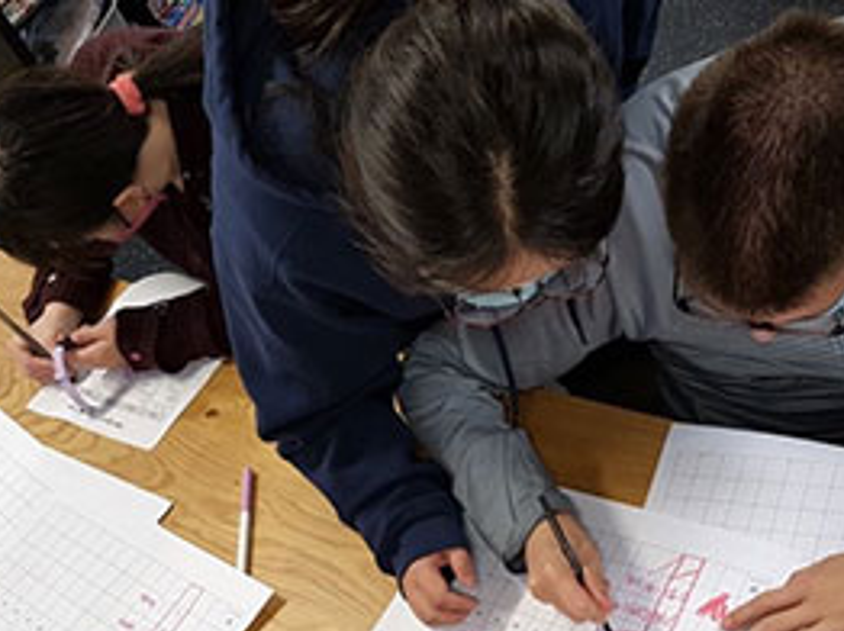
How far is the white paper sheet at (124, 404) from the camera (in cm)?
129.3
